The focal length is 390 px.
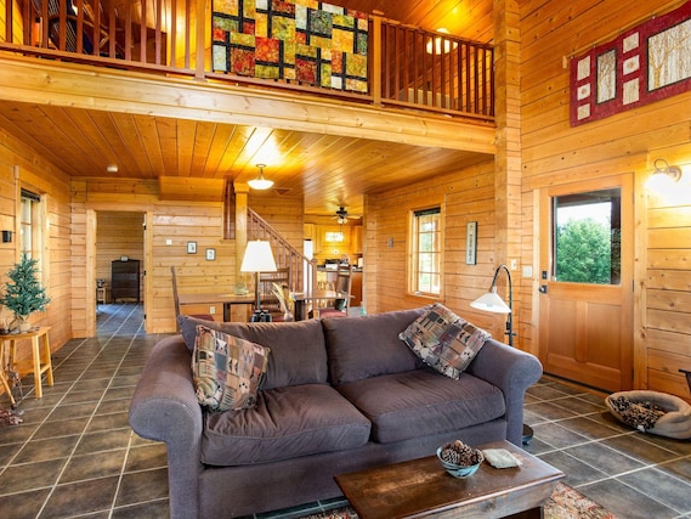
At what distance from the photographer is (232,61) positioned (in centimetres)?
329

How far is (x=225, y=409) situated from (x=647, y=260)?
135 inches

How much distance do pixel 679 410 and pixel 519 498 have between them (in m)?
2.21

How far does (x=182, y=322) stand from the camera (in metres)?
2.32

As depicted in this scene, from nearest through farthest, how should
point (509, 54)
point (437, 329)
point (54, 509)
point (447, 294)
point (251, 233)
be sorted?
point (54, 509), point (437, 329), point (509, 54), point (447, 294), point (251, 233)

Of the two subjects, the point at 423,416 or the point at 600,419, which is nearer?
the point at 423,416

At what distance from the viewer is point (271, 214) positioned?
7581 mm

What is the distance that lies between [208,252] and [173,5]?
154 inches

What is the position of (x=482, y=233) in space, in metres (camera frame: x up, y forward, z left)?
(0.31, 4.82, -1.66)

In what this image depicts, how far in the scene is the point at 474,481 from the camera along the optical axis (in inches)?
58.0

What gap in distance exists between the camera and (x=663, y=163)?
314 centimetres

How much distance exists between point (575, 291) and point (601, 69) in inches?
79.7

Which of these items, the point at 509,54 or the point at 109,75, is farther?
the point at 509,54

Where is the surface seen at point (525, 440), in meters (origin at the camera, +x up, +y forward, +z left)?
(-1.20, 2.63, -1.19)

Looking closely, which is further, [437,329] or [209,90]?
[209,90]

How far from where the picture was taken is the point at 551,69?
4.08m

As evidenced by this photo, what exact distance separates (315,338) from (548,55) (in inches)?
151

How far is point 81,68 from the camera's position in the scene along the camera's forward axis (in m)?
2.87

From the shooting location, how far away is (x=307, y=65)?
3.55m

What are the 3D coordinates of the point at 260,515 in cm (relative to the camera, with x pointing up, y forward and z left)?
(-126, 189, 42)

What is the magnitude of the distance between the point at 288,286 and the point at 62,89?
334 cm

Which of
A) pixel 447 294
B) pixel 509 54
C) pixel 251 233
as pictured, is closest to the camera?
pixel 509 54

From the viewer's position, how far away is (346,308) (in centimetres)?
502
